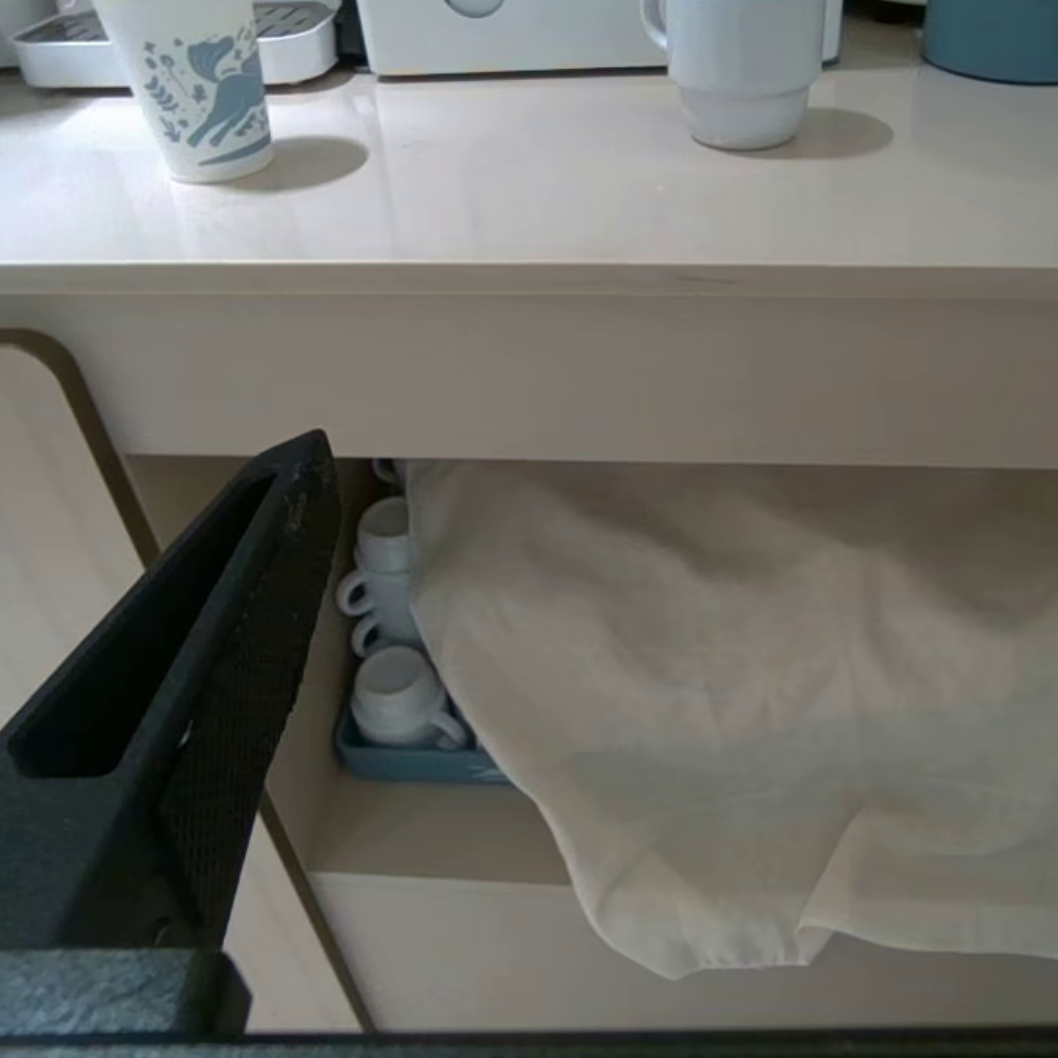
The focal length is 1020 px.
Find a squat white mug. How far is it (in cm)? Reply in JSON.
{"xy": [734, 11], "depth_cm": 45.5}
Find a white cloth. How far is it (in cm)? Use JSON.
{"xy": [797, 669], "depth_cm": 70.5}
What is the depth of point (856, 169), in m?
0.483
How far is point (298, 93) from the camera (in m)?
0.599
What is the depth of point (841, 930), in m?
0.717
